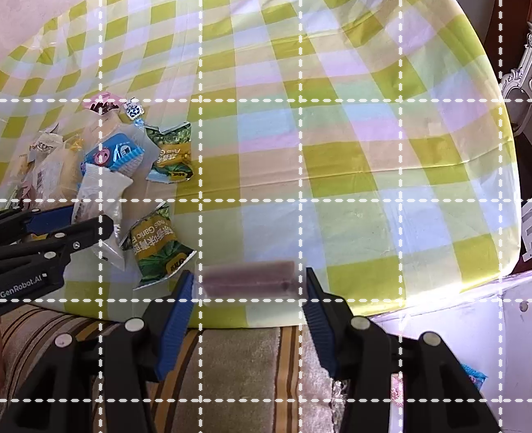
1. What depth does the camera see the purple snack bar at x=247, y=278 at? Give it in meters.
approx. 0.114 metres
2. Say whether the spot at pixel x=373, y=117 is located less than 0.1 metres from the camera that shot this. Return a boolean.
false
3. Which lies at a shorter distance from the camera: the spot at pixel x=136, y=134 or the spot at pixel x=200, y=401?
the spot at pixel x=200, y=401
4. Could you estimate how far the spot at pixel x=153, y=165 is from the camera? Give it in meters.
approx. 0.218 metres
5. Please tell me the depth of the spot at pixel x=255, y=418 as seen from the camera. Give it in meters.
approx. 0.102 metres
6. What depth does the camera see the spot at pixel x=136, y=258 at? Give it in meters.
approx. 0.161 metres
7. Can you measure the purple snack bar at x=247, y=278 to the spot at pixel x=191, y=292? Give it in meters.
approx. 0.027 metres
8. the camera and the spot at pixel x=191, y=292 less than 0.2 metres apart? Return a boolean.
true
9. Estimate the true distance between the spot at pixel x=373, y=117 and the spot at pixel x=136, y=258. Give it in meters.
approx. 0.254 metres
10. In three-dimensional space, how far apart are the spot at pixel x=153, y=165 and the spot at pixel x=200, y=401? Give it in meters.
approx. 0.199 metres
